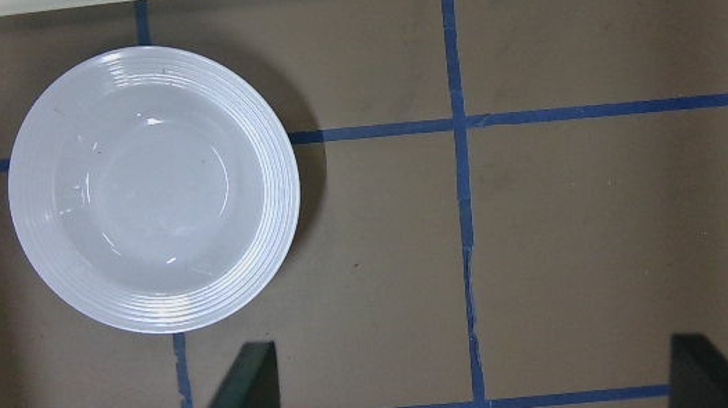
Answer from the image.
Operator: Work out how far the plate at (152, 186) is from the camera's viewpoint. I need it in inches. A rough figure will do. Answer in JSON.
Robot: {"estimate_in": 20}
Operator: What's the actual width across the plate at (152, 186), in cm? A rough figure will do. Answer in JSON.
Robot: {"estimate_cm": 22}
